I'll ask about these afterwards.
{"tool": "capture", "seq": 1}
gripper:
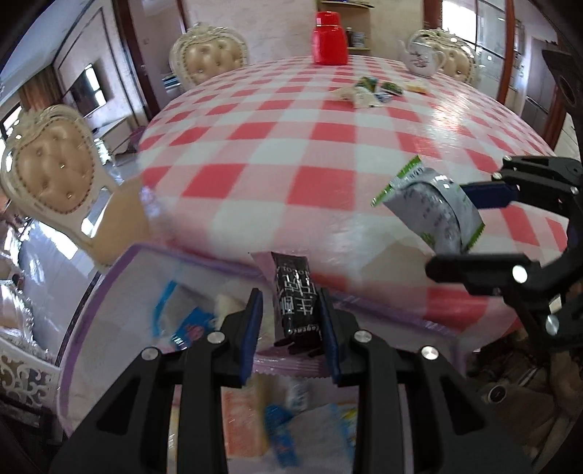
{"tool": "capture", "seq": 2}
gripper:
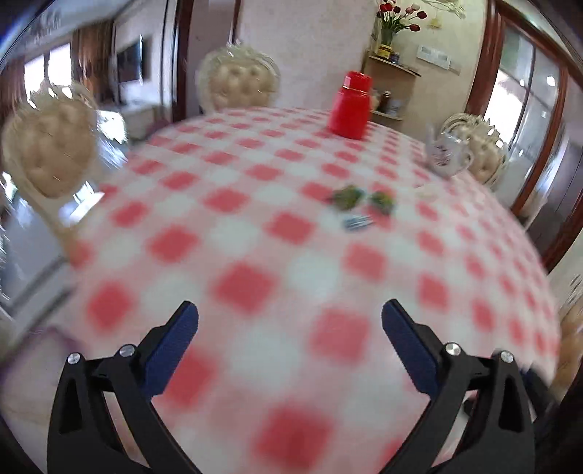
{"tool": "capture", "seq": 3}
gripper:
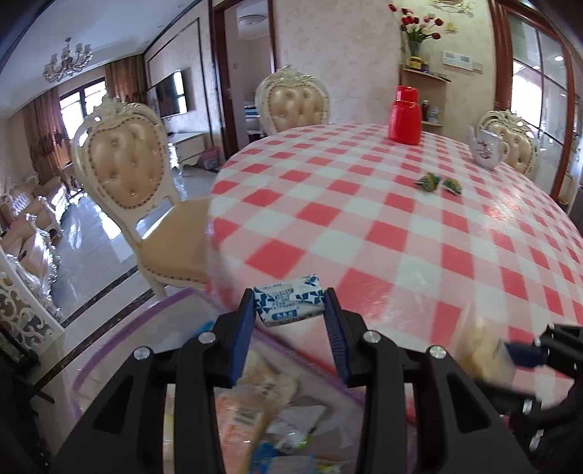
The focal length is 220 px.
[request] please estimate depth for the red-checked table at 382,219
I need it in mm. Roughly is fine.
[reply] 332mm
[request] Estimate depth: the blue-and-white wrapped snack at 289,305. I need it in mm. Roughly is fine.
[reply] 115mm
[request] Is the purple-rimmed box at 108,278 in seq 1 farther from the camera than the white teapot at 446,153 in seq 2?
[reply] No
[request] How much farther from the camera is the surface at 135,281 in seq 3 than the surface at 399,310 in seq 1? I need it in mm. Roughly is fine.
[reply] 1155mm
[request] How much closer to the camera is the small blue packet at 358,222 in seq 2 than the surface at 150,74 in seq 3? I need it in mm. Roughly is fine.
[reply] 2578mm
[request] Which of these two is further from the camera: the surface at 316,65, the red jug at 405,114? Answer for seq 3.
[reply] The surface at 316,65
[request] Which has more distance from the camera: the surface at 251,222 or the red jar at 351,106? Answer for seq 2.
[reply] The red jar at 351,106
